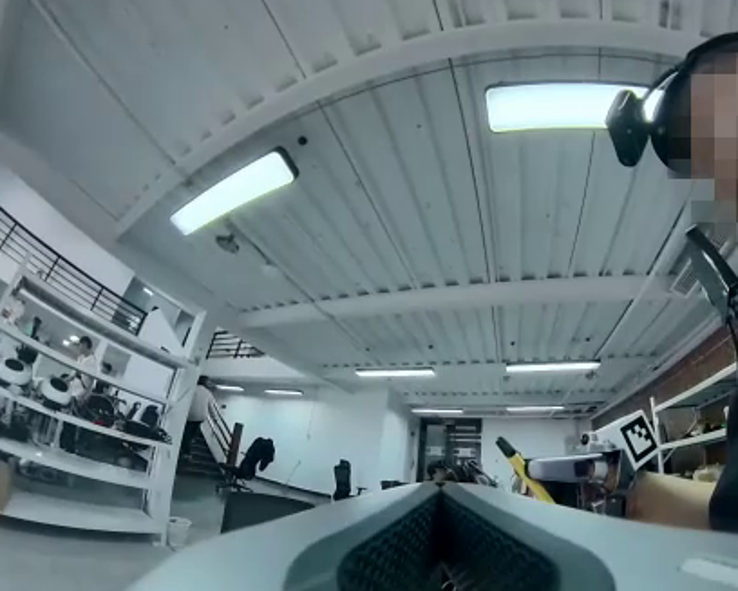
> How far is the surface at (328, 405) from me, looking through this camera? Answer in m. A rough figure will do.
5.1
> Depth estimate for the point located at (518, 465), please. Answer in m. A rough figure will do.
0.3
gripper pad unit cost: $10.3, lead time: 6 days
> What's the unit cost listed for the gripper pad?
$10.3 per unit
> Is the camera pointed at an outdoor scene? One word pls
No
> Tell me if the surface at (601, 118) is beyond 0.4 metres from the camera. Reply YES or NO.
YES
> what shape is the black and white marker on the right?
The marker is square.
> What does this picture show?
A wide-angle, upward-tilted view of an indoor workshop with a high ribbed ceiling, bright lights, metal shelving on the left, and part of a person with a blurred face at the right edge.
